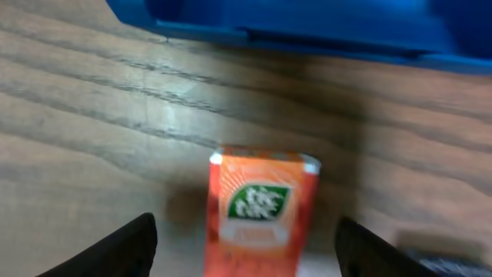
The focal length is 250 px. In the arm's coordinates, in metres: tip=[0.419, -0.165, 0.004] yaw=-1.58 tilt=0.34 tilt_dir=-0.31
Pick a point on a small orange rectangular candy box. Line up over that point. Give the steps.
Small orange rectangular candy box: pixel (261, 211)
Where the gripper would land: (241, 231)
Error right in the picture ≈ 0.008 m
Error up in the picture ≈ 0.009 m
Picture right, in the arm's axes = (cos(yaw), sin(yaw)) = (cos(-1.58), sin(-1.58)) = (-0.009, -1.000)
Picture up, in the arm's axes = (-sin(yaw), cos(yaw)) = (1.000, -0.009)
Move = error right × picture right + error up × picture up = 0.008 × (-0.009, -1.000) + 0.009 × (1.000, -0.009) = (0.009, -0.008) m
Goal = tip + move = (0.419, -0.165) + (0.009, -0.008) = (0.428, -0.173) m
Distance to move = √(0.009² + (-0.008)²) = 0.012 m
Lined up to begin with (within 0.02 m)? 0.012 < 0.02, so yes
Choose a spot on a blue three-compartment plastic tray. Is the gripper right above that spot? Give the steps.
Blue three-compartment plastic tray: pixel (308, 22)
Where the gripper would land: (241, 231)
Error right in the picture ≈ 0.025 m
Error up in the picture ≈ 0.079 m
Picture right, in the arm's axes = (cos(yaw), sin(yaw)) = (cos(-1.58), sin(-1.58)) = (-0.009, -1.000)
Picture up, in the arm's axes = (-sin(yaw), cos(yaw)) = (1.000, -0.009)
Move = error right × picture right + error up × picture up = 0.025 × (-0.009, -1.000) + 0.079 × (1.000, -0.009) = (0.079, -0.026) m
Goal = tip + move = (0.419, -0.165) + (0.079, -0.026) = (0.498, -0.191) m
Distance to move = √(0.079² + (-0.026)²) = 0.083 m
Lined up (within 0.02 m)? 0.083 ≥ 0.02, so no
